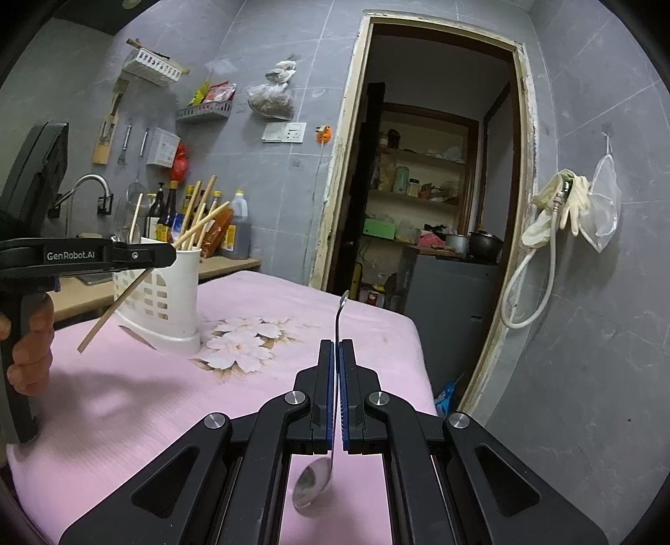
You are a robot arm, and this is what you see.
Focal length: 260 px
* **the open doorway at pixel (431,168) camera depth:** 195 centimetres
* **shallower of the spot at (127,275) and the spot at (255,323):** The spot at (127,275)
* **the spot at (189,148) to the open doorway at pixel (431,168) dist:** 184 centimetres
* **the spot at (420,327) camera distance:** 122 centimetres
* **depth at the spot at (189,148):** 96 centimetres
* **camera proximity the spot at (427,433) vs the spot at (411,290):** The spot at (427,433)
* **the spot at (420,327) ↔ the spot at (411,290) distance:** 20 centimetres
